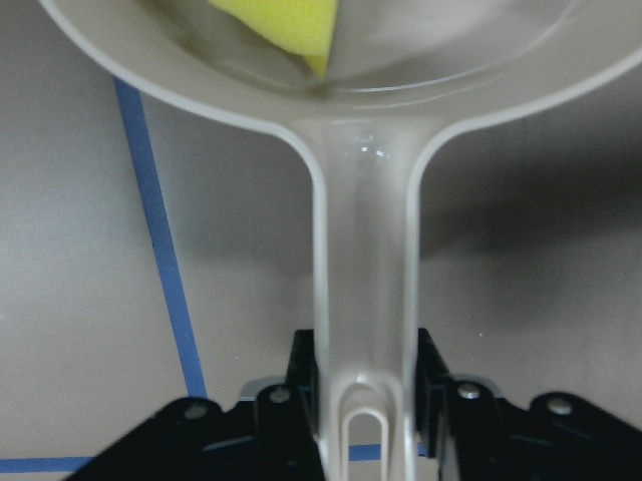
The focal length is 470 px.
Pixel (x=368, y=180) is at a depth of 151 mm.
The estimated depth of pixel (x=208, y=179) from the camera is 200 mm.
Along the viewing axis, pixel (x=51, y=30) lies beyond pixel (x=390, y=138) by 36 mm.
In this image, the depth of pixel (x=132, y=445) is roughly 91 mm.
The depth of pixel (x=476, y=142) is 191 mm.
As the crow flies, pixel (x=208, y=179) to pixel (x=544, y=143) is 140 mm.
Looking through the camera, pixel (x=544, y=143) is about 190 mm away.
